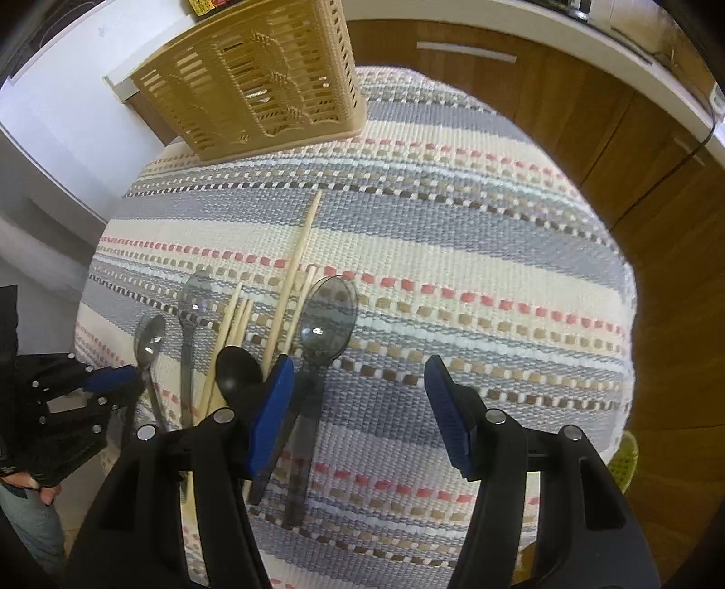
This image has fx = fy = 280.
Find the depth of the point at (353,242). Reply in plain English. It's roughly 0.240 m from the lens.
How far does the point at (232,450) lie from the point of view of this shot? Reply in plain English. About 0.065 m.
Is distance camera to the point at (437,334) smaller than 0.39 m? yes
